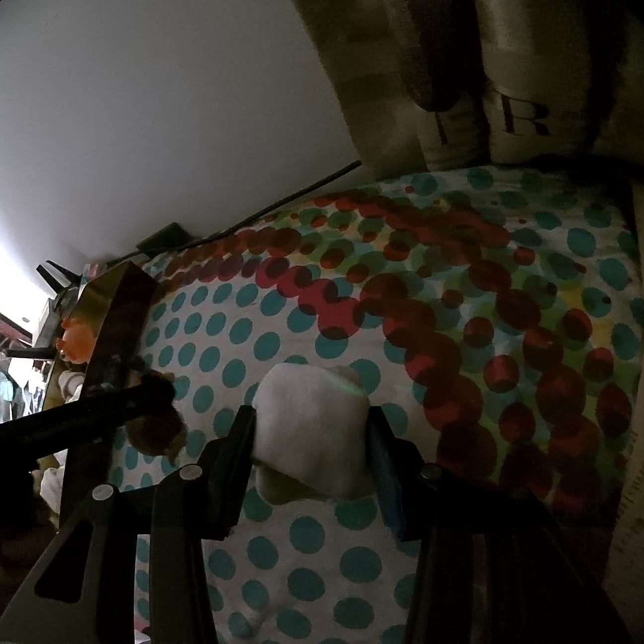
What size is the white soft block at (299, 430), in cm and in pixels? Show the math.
True size ≈ 4.0 cm
Endpoints: (255, 430), (364, 430)
Size in the image = 364 − 255 = 109 px
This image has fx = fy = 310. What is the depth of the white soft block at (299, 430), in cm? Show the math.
Distance from the camera = focal length × true size / size in the image = 310 × 4.0 / 109 = 11.4 cm
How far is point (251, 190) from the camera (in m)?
0.30
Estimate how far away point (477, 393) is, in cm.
14.9
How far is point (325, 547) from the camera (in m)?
0.15
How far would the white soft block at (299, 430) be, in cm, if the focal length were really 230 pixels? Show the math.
Distance from the camera = focal length × true size / size in the image = 230 × 4.0 / 109 = 8.4 cm
